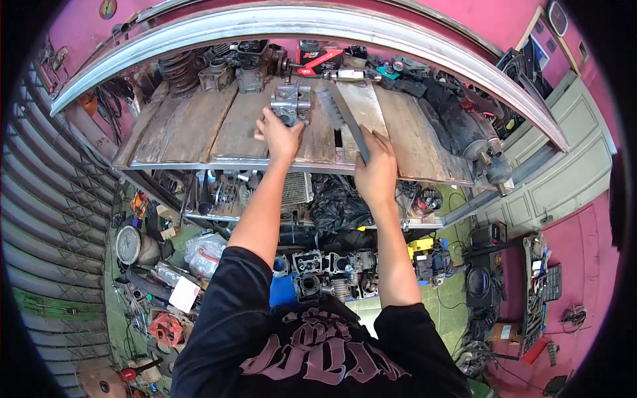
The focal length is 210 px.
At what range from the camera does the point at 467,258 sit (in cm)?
145.3

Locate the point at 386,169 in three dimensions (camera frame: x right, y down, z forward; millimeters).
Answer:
(125, -52, 332)

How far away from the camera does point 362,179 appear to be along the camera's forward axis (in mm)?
350

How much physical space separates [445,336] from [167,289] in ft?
6.898

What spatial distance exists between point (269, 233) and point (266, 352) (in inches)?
8.29

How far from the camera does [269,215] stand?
37.5cm

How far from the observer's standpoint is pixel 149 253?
122.9cm

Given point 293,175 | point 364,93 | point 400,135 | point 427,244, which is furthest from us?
point 427,244

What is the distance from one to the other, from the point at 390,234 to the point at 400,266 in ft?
0.218

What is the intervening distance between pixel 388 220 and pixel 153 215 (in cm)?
194.1

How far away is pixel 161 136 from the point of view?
1.694 ft

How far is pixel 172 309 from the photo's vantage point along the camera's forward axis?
0.854 m

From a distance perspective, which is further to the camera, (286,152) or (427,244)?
(427,244)

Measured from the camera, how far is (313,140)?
1.804 feet

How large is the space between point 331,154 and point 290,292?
0.669m

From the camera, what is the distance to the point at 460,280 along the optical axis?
141.1cm

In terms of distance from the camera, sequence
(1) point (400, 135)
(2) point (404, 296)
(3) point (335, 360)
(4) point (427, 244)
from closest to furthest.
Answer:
(3) point (335, 360), (2) point (404, 296), (1) point (400, 135), (4) point (427, 244)

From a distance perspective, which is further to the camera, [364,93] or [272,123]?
[364,93]

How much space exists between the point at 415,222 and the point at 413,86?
760mm

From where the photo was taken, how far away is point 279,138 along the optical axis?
1.462ft

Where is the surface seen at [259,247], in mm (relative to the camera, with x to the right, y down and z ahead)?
(-91, 81, 332)

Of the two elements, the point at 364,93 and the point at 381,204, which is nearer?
the point at 381,204

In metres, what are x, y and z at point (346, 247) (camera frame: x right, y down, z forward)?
(0.221, 0.314, 1.330)
